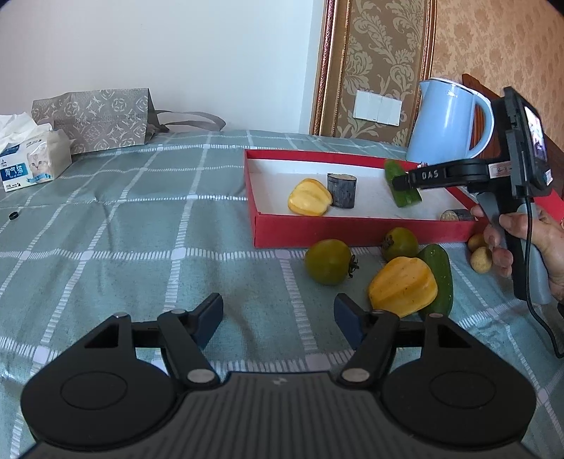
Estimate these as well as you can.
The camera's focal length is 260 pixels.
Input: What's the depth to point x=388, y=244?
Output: ~221 mm
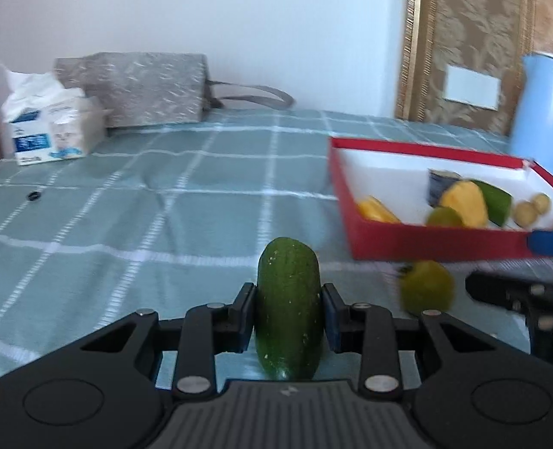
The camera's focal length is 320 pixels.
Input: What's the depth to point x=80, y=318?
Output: ~167 mm
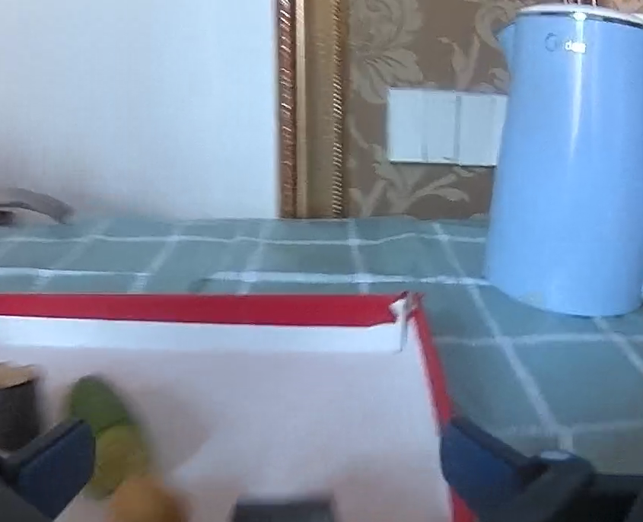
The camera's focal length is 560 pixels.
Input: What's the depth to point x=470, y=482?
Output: ~111 mm
